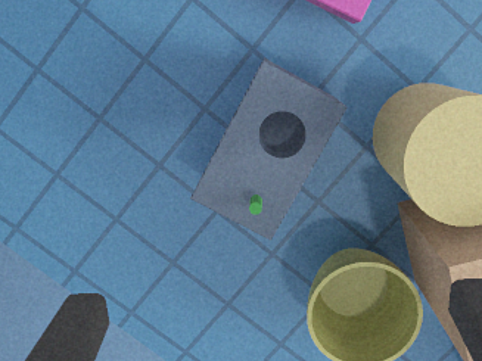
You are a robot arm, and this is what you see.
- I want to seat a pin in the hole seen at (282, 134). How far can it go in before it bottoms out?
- Around 1.5 cm
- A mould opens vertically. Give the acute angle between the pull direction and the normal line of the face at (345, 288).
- Around 0°
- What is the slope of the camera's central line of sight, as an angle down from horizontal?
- Around 77°
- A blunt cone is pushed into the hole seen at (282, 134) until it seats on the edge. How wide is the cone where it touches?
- Around 2.0 cm
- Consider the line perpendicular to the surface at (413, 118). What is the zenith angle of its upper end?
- Around 89°
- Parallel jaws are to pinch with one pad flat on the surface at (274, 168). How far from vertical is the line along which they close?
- Around 0°
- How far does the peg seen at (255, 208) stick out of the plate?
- Around 1.3 cm
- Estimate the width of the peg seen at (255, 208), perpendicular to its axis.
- Around 0.5 cm
